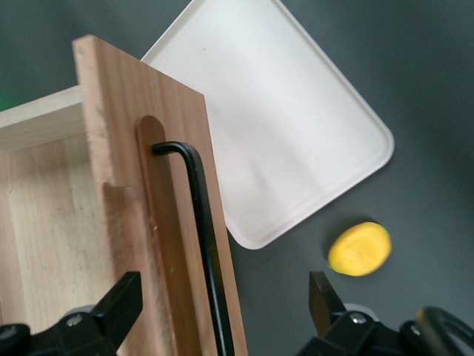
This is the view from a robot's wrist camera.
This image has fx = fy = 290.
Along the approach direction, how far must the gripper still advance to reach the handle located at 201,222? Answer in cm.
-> 2.1 cm.
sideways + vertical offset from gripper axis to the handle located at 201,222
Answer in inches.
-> Left 0.5 in / up 0.9 in.
